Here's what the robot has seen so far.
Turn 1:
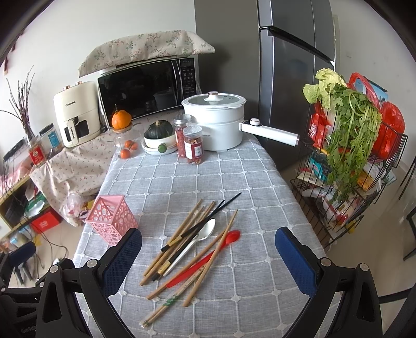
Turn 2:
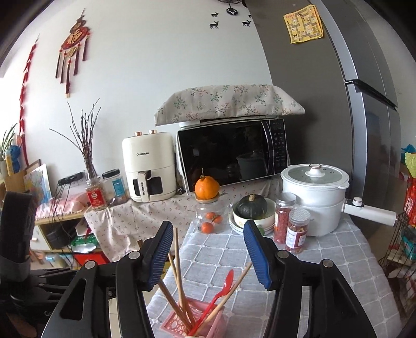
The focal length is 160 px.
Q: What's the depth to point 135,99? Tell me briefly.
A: The camera depth at point 135,99 is 76.0 cm.
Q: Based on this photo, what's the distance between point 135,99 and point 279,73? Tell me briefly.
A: The straight-line distance between point 135,99 and point 279,73 is 85.6 cm.
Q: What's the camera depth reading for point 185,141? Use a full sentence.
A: In this image, the depth of point 185,141 is roughly 56.0 cm.
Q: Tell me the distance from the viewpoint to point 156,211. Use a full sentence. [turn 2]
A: The distance from the camera to point 156,211 comes out to 66.0 cm.
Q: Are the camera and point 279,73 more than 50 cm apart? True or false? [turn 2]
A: true
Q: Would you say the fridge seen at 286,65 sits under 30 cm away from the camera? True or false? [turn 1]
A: false
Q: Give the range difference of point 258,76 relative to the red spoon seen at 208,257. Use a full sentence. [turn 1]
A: The difference in camera distance, point 258,76 minus the red spoon seen at 208,257, is 26.6 cm.
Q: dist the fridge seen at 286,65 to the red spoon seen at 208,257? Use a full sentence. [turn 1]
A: Between the fridge seen at 286,65 and the red spoon seen at 208,257, the distance is 76.1 cm.
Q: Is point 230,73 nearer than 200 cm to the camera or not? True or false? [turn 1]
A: true
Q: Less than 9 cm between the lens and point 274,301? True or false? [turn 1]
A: false
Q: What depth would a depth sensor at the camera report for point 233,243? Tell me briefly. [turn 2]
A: The camera is separated from point 233,243 by 47.1 cm.
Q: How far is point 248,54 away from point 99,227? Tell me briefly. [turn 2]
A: Point 248,54 and point 99,227 are 130.2 cm apart.
